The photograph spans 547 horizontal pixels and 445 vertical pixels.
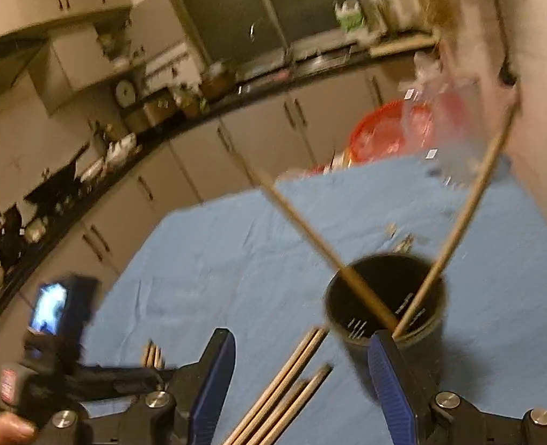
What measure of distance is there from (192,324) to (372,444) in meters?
0.270

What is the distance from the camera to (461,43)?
758 millimetres

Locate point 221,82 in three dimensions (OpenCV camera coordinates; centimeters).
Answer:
(-31.7, -83.4, 183.3)

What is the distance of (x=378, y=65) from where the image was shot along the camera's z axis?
1245mm

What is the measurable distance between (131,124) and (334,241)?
1630 millimetres

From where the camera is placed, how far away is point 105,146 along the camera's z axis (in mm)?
1813

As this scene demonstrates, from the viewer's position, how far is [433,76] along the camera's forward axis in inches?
39.67

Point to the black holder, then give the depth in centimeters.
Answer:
[385, 300], 23.0 centimeters

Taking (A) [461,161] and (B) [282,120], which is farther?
(B) [282,120]

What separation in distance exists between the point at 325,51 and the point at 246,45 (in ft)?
1.764

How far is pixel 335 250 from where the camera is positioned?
0.409m

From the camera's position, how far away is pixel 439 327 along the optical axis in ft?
0.560

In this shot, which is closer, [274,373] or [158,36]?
[274,373]

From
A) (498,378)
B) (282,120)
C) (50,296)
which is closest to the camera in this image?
(498,378)

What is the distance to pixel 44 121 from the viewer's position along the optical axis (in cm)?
149.6

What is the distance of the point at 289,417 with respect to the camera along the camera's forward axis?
0.245 m

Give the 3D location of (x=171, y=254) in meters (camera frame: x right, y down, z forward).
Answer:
(-0.187, 0.057, 0.584)

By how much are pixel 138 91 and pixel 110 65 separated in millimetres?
406
